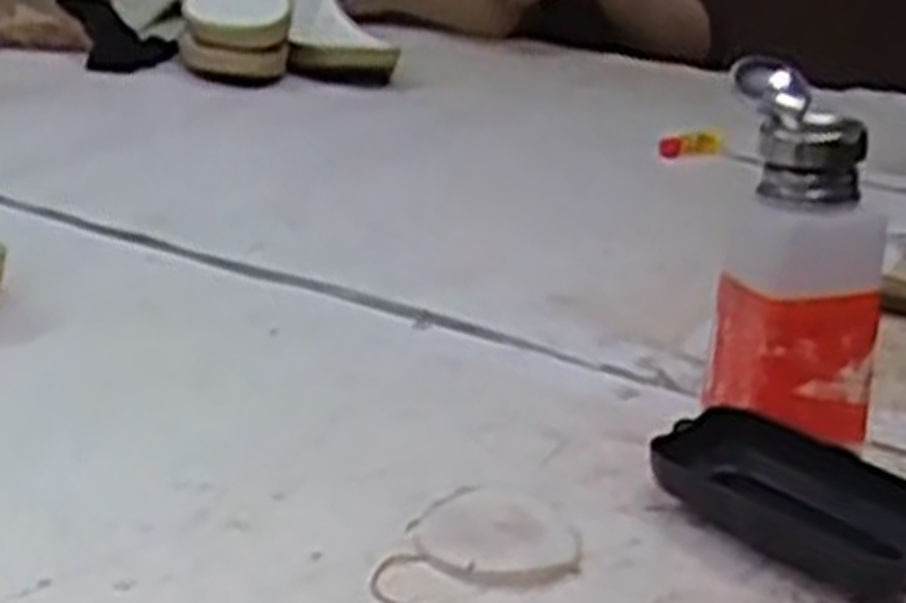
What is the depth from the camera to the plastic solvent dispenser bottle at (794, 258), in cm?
57.0
